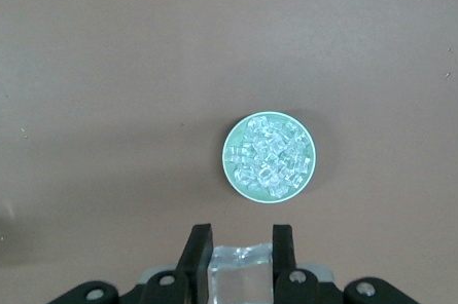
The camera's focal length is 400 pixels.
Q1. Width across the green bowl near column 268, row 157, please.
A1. 5.3 in.

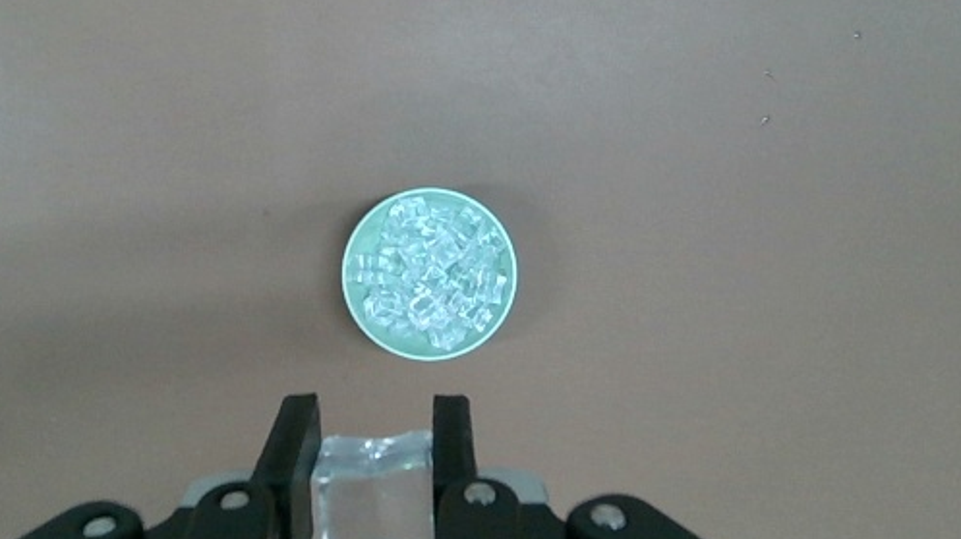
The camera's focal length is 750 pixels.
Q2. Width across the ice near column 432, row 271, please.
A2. 4.5 in.

